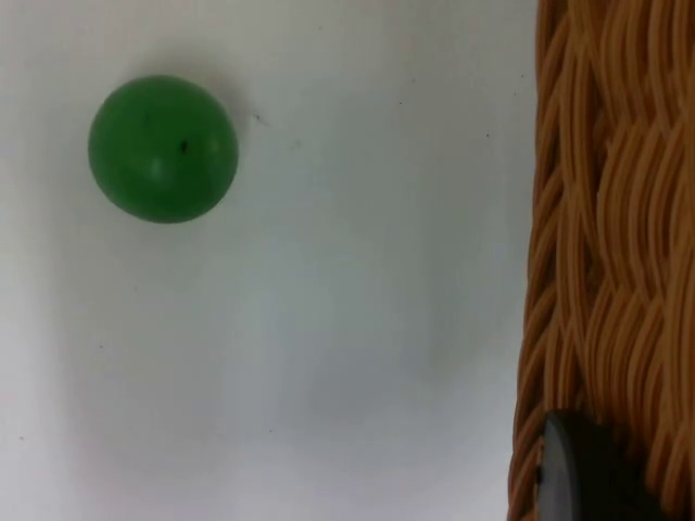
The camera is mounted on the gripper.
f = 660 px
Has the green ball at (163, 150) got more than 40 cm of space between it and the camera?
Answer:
No
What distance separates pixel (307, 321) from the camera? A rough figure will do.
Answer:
26 cm
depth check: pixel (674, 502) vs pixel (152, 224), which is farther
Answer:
Pixel (152, 224)
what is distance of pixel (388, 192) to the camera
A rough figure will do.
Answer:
27 cm
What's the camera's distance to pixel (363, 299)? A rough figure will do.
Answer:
28 cm
